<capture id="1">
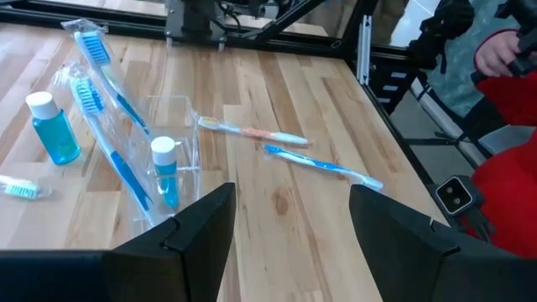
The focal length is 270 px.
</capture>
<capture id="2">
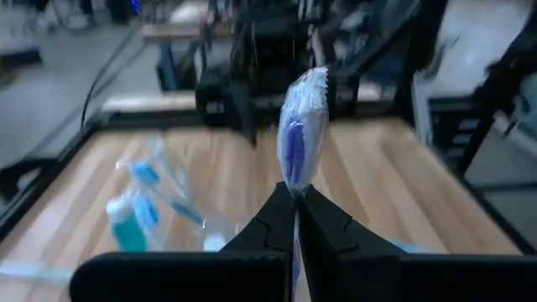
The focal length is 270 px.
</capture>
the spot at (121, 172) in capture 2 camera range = 518mm
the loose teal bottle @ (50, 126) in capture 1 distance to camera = 295mm
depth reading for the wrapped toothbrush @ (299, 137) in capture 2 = 91mm
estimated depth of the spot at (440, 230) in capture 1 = 68mm
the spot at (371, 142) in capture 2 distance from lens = 584mm
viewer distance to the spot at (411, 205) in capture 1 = 407mm
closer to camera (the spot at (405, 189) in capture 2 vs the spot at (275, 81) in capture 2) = The spot at (275, 81) in capture 2
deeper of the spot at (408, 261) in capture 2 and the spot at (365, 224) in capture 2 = The spot at (365, 224) in capture 2
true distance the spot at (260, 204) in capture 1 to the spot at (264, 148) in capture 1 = 102mm
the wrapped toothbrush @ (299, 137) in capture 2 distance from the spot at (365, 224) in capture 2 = 362mm
